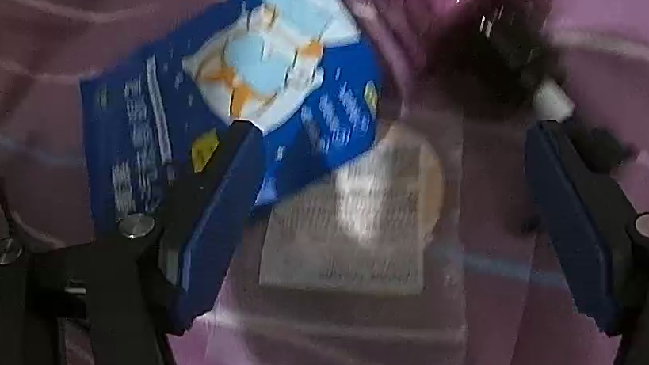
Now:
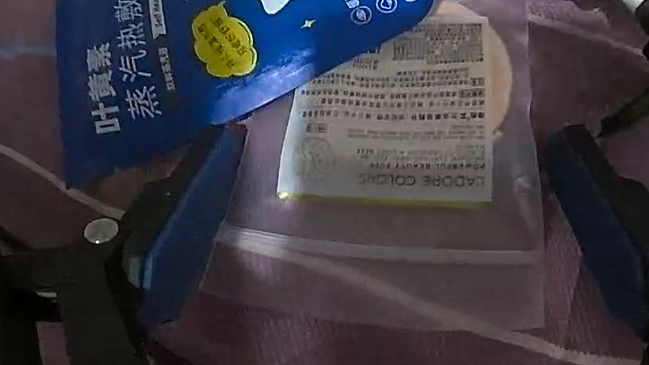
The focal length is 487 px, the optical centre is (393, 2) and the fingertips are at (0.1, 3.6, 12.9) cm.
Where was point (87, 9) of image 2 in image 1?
[107, 129]
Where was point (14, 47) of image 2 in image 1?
[52, 157]
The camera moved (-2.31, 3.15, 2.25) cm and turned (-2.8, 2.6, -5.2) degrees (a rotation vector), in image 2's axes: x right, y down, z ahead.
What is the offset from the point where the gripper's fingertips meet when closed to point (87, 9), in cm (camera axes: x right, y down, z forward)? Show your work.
Same point in image 1: (107, 129)
Lens distortion: too large to triangulate
Depth by eye ≈ 14.3 cm
Right of the camera ≈ -10.5 cm
Down from the camera ≈ 0.2 cm
From the fingertips = (right, down, depth) - fingertips = (-10.5, 0.2, 14.3) - (0.1, 3.6, 12.9) = (-10.6, -3.4, 1.4) cm
Between the fingers? no
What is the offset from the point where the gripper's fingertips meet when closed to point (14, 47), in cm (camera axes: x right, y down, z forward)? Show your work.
Same point in image 1: (52, 157)
Lens distortion: too large to triangulate
Depth by eye ≈ 15.8 cm
Right of the camera ≈ -15.9 cm
Down from the camera ≈ 1.9 cm
From the fingertips = (right, down, depth) - fingertips = (-15.9, 1.9, 15.8) - (0.1, 3.6, 12.9) = (-16.0, -1.7, 2.9) cm
Between the fingers? no
